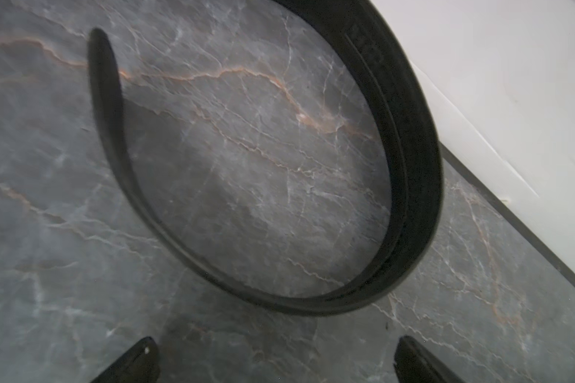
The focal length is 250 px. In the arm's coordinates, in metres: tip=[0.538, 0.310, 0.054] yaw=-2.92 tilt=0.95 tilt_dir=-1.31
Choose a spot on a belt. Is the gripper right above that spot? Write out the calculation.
Belt: at (404, 125)
Going straight down, the gripper lands at: (286, 348)
Gap right in the image ~ 0.077 m
Gap up in the image ~ 0.120 m
Image right, in the arm's axes = (cos(yaw), sin(yaw)) = (cos(-2.92), sin(-2.92)) = (-0.976, -0.220)
Image up, in the arm's axes = (-sin(yaw), cos(yaw)) = (0.220, -0.976)
Move = gap right * image right + gap up * image up = 0.077 * (-0.976, -0.220) + 0.120 * (0.220, -0.976) = (-0.049, -0.134) m
Goal = tip + move = (0.538, 0.310) + (-0.049, -0.134) = (0.489, 0.176) m
Length of the move = sqrt((-0.049)**2 + (-0.134)**2) = 0.143 m
Lined up (within 0.02 m)? 0.143 >= 0.02, so no
